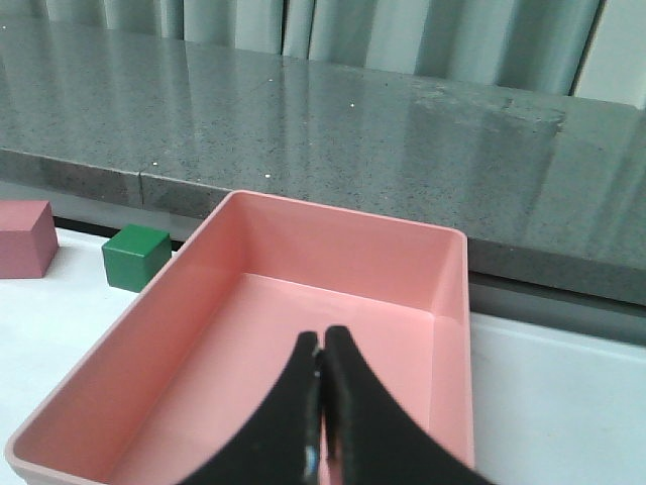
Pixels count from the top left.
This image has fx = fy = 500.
In camera coordinates, pixel (129, 126) has a depth of 65.0 centimeters.
The distance from the camera to pixel (606, 398) is 45.1 centimeters.
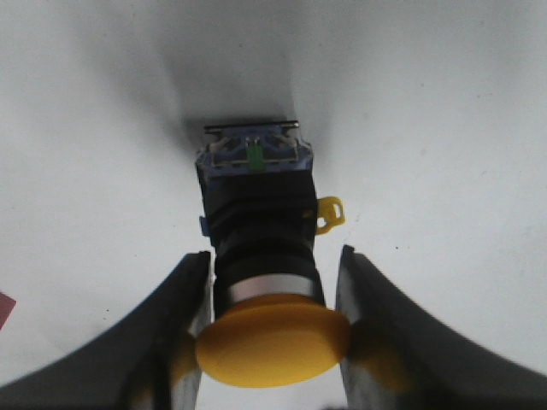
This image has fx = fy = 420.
In camera coordinates, pixel (202, 225) has a depth of 13.0 centimeters.
The distance from the camera to pixel (4, 341) is 23.2 centimeters.
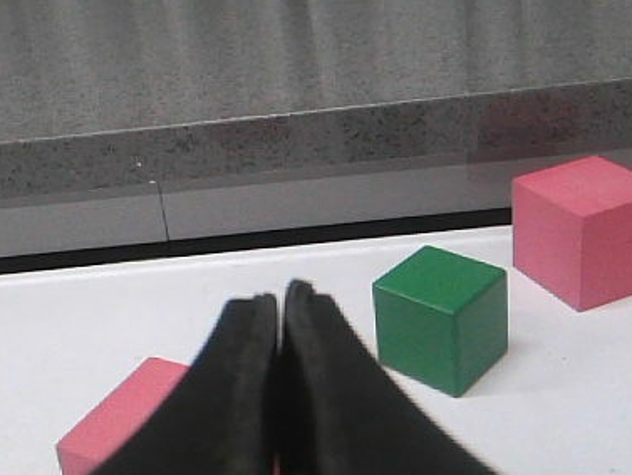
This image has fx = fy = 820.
In camera coordinates, pixel (124, 373) has a depth of 45.8 centimeters.
The distance from the camera to pixel (27, 442) is 41.6 centimeters.
